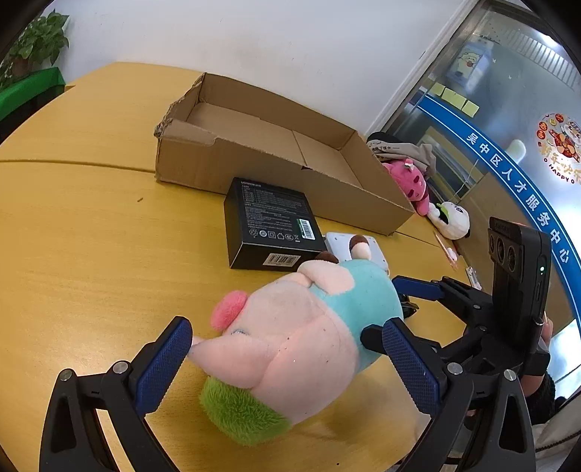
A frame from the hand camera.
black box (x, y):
(272, 225)
